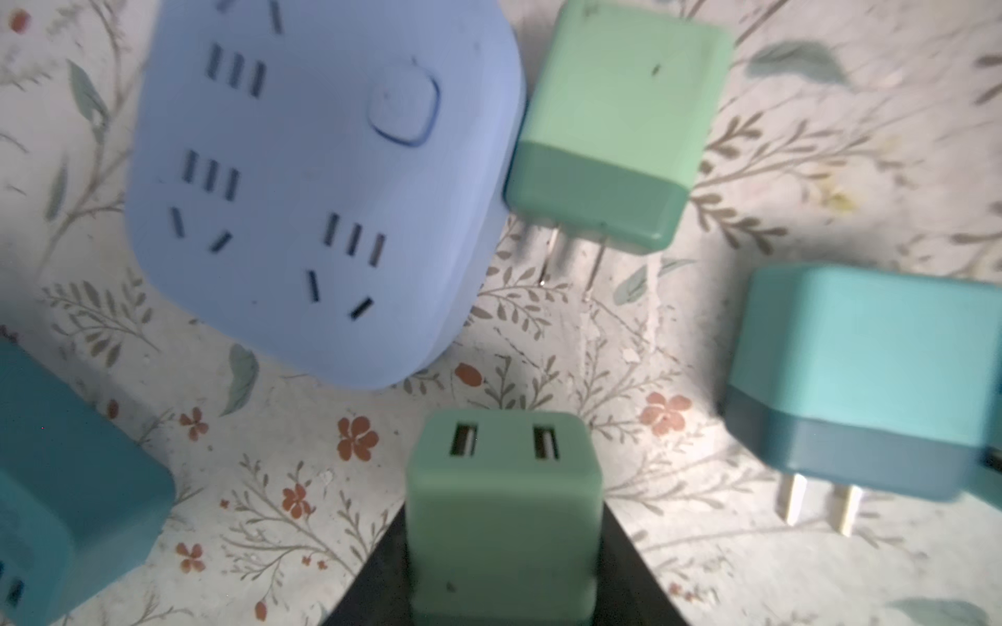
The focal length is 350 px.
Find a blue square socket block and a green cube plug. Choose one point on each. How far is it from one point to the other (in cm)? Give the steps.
Blue square socket block: pixel (864, 379), depth ≈ 7.5 cm
Green cube plug: pixel (621, 113), depth ≈ 7.8 cm
Difference across the image ≈ 7.5 cm
Depth difference = 7.8 − 7.5 = 0.3 cm
Distance = √(difference across the image² + depth difference²) = √(7.5² + 0.3²) = 7.5 cm
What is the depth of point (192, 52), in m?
0.09
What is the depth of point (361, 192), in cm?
8.5
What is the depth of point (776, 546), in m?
0.11
